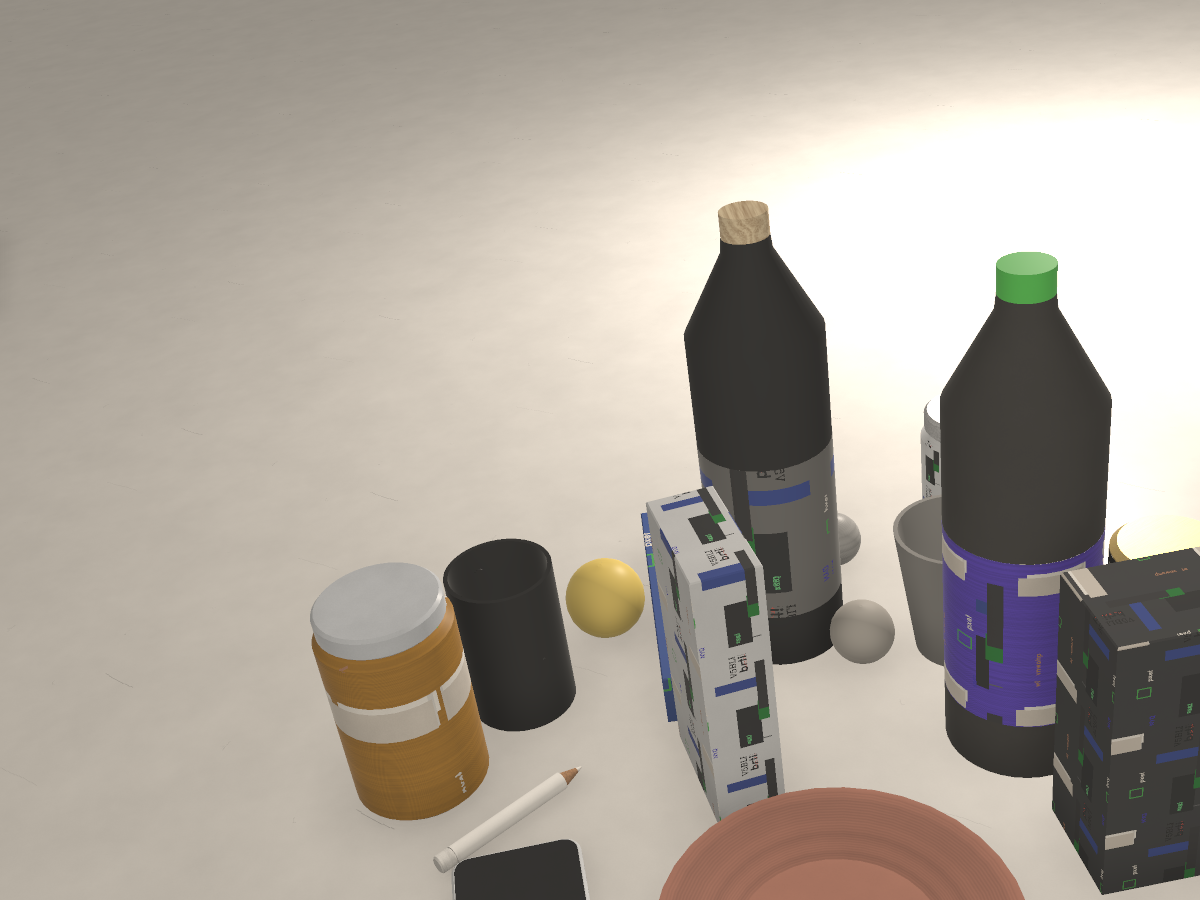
Could you tell me how far apart the bottle at (769, 426) and the mug at (512, 633) really are, in centimetres?
about 20.9 cm
Does the surface at (515, 588) lie farther from the camera than the box at (717, 648)?
yes
please estimate depth for the surface at (957, 68)
In centimetres, please.
about 205.8 cm
In this image, which is closer: the jar at (399, 690) or the surface at (708, 158)?
the jar at (399, 690)
Estimate depth: the bottle at (769, 426). In centimetres, please.
about 83.1 cm
Work out how far the mug at (512, 633) is from the camera's viewpoint. In centimetres, please.
about 86.3 cm
Depth-wise, the surface at (724, 357) or the surface at (690, 188): which comes first?
the surface at (724, 357)
Give me the depth of the surface at (718, 897). In centimetres, please.
about 74.8 cm
